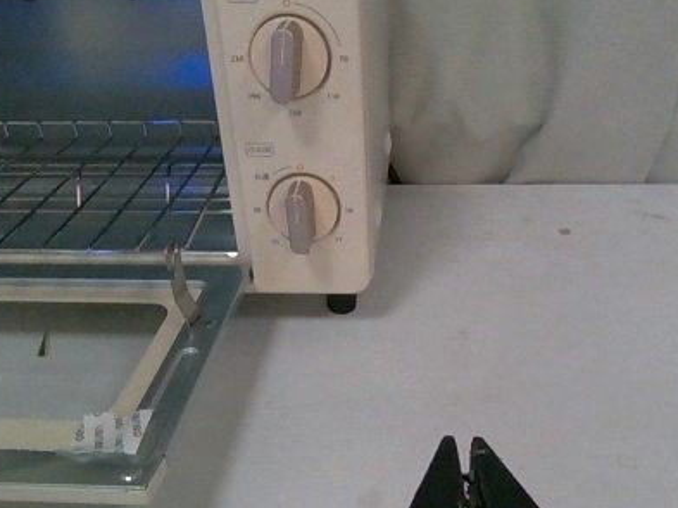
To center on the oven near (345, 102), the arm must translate left.
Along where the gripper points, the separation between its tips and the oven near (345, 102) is 24.4 centimeters.
